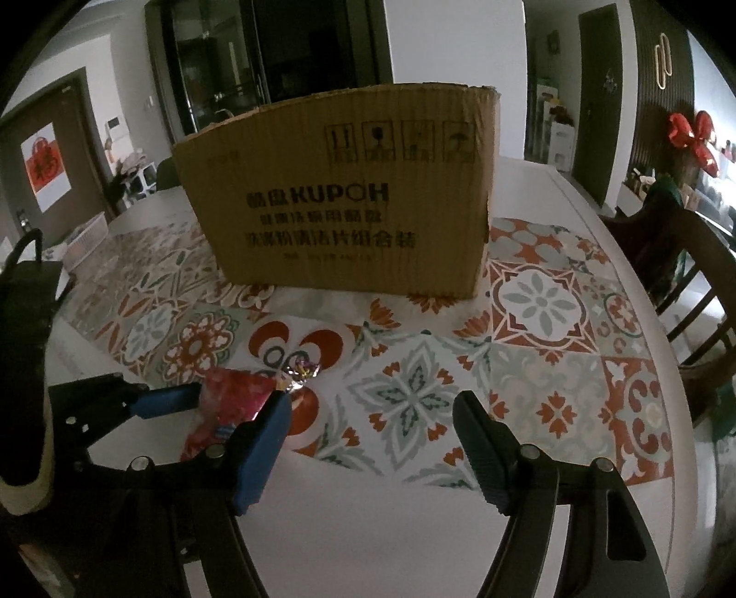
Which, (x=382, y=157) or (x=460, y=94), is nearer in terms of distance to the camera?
(x=460, y=94)

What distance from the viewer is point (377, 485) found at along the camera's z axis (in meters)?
0.127

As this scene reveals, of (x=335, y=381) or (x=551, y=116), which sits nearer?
(x=335, y=381)

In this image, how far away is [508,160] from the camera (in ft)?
1.492

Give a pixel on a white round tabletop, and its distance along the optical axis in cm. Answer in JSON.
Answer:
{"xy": [368, 529], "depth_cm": 11.1}

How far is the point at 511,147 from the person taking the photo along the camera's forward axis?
1.016 m

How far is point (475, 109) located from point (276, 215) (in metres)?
0.144

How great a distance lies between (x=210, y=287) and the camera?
26.2 centimetres

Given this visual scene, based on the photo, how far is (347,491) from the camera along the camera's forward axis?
12.6 centimetres

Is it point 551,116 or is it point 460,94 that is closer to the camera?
point 460,94

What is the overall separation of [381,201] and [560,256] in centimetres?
19.8

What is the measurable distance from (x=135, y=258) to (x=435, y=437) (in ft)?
1.783

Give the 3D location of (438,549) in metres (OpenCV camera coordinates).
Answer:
(0.032, 0.111, 0.099)

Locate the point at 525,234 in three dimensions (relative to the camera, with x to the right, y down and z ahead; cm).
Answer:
(16.5, -8.8, 26.5)

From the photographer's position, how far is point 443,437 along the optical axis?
0.141m

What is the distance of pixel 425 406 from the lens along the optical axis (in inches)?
6.12

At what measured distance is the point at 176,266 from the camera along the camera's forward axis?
1.015 ft

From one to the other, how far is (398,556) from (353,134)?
0.707 feet
